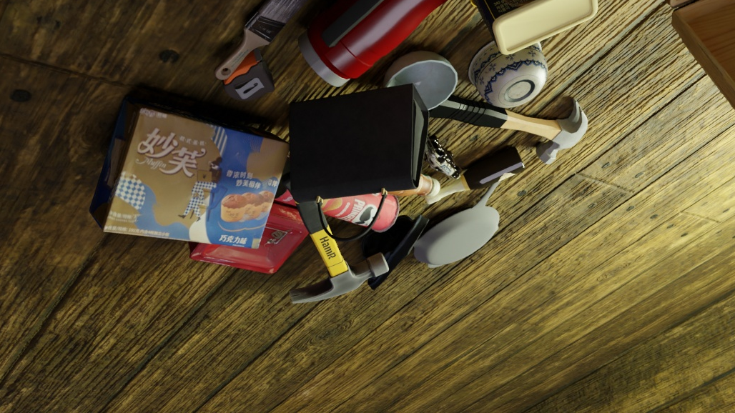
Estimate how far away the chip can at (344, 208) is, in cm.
104.5
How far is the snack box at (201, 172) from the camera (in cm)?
84.1
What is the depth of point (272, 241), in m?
0.970
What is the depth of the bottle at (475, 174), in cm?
116.5
